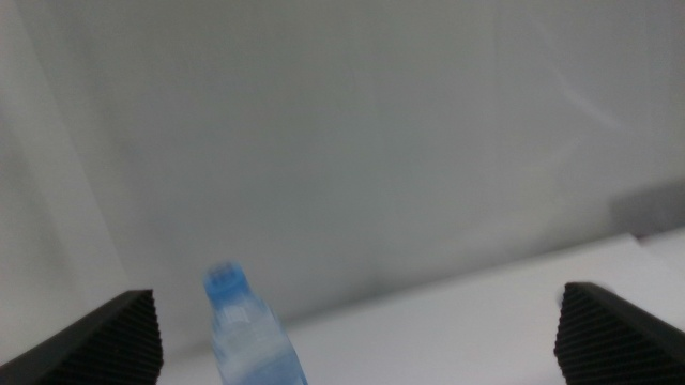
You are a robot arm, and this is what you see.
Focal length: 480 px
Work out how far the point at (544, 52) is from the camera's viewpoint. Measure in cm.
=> Approximately 55.2cm.
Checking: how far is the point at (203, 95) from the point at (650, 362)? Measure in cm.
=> Just about 49.7cm.
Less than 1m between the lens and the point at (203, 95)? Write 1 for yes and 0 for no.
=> 1
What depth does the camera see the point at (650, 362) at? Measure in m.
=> About 0.086m.
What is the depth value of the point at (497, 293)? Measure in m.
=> It's roughly 0.544m from the lens.
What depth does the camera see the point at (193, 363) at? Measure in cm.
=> 58.3cm from the camera.
